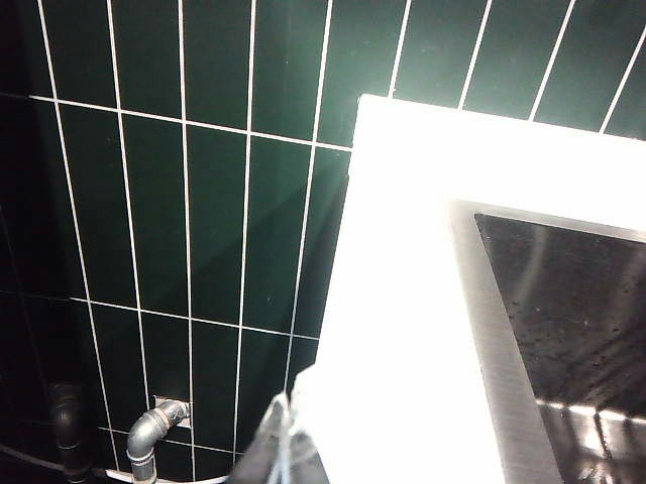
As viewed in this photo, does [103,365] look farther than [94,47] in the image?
Yes

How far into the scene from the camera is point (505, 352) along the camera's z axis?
0.253 meters

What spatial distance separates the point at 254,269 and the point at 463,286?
0.380 metres

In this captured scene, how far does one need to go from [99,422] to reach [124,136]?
558mm

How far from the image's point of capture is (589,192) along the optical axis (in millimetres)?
497

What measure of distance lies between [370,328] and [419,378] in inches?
1.58

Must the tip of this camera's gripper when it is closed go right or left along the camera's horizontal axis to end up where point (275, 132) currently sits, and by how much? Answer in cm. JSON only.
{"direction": "left", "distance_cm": 5.6}

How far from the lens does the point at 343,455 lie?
18.9 centimetres

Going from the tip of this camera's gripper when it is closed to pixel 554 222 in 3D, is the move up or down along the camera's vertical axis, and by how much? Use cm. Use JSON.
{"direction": "up", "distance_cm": 5.6}

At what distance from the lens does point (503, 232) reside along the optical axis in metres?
0.409

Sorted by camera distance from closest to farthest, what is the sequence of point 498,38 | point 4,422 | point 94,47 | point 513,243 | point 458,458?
point 458,458
point 513,243
point 498,38
point 94,47
point 4,422

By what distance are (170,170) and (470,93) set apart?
364mm

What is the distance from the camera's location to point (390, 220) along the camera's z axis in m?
0.372

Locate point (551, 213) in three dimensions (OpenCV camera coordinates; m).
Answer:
(0.209, -0.029, 0.438)

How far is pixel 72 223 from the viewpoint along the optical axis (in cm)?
62.2

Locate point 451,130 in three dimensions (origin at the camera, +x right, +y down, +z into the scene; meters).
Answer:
(0.132, -0.124, 0.504)

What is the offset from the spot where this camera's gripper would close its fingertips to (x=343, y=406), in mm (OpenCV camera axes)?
(15, 37, 115)

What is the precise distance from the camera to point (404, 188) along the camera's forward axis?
431mm

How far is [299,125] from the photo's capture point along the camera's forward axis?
523 mm

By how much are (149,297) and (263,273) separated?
18.3 cm

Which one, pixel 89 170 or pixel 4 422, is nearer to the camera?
pixel 89 170

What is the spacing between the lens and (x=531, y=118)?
49.7cm

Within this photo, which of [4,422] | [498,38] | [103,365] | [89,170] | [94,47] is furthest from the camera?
[4,422]

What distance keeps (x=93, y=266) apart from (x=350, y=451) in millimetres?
583

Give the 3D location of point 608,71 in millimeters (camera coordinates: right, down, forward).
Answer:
(280, -174, 465)

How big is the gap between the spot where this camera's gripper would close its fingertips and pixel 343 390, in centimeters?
12.8

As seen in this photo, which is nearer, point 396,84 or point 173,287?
point 396,84
